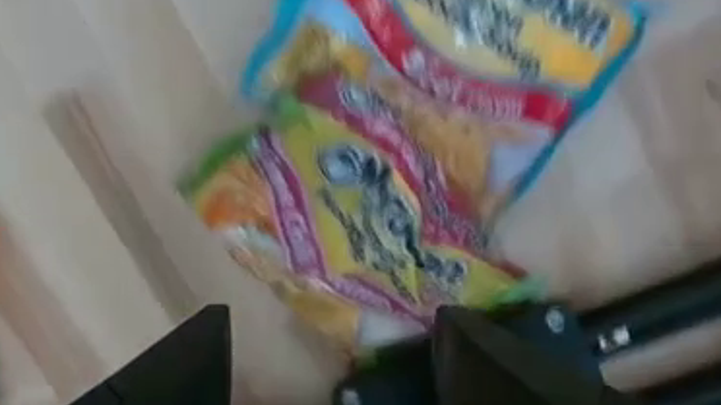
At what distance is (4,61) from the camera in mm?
288

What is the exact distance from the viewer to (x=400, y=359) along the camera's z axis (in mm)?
307

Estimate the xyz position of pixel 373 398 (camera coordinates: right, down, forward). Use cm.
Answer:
(0.5, 9.6, 30.7)

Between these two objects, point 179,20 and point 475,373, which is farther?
point 179,20

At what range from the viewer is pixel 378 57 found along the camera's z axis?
26.1cm

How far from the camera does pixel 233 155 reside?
265 mm

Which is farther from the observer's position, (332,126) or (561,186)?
(561,186)

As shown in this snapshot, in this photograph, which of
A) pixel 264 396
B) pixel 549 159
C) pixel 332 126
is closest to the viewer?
pixel 332 126

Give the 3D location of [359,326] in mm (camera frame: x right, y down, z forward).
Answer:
(-1, 55, 280)

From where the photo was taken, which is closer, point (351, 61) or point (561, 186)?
point (351, 61)

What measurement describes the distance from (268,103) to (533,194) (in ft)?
0.44

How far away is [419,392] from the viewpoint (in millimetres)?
307

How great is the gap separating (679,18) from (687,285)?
12.1 centimetres

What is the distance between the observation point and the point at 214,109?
0.30 m

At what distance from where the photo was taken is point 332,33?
259 mm

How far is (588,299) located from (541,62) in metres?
0.13

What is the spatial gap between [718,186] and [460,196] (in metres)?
0.13

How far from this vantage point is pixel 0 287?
0.32m

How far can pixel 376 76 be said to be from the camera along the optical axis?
263 millimetres

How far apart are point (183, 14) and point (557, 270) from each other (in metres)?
0.22

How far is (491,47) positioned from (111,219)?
0.20m

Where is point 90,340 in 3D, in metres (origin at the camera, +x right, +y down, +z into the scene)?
(-0.150, 0.076, 0.329)

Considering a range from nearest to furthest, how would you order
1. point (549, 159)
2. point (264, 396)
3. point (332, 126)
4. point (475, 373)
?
point (475, 373), point (332, 126), point (549, 159), point (264, 396)
